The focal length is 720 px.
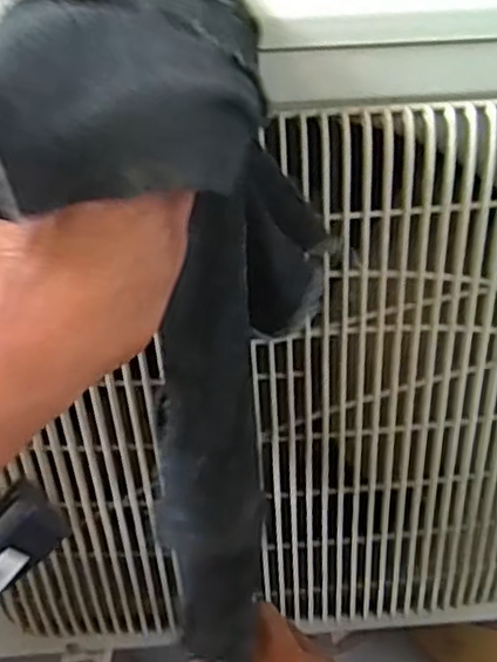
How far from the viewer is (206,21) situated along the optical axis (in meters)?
0.295

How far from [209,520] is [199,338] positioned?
0.329 feet

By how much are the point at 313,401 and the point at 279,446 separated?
4.4 cm

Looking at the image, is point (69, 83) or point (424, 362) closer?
point (69, 83)

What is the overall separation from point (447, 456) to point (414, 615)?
181 millimetres

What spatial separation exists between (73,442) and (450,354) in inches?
9.72

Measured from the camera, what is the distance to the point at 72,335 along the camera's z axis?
0.940ft

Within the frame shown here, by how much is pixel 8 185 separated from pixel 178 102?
7.0 centimetres

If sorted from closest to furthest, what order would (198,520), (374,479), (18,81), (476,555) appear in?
1. (18,81)
2. (198,520)
3. (374,479)
4. (476,555)

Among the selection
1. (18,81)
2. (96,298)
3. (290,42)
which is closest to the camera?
(18,81)

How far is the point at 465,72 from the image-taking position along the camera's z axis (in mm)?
356

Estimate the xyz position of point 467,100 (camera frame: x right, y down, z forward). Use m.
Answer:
(0.114, -0.121, 0.360)

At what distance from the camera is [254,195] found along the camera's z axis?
13.71 inches

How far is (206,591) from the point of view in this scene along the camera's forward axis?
40.7 centimetres

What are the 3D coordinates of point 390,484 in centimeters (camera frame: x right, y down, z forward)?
(10.0, 10.7, 51.0)

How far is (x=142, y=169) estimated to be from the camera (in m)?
0.276

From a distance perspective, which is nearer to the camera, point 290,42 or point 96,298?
point 96,298

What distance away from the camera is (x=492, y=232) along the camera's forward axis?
0.392 m

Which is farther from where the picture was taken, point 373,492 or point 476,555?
point 476,555

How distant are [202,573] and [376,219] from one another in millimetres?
215

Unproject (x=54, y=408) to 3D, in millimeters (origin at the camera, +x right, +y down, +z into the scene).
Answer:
(-78, 30, 295)

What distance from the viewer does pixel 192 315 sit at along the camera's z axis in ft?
1.185

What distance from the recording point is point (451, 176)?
37.0cm
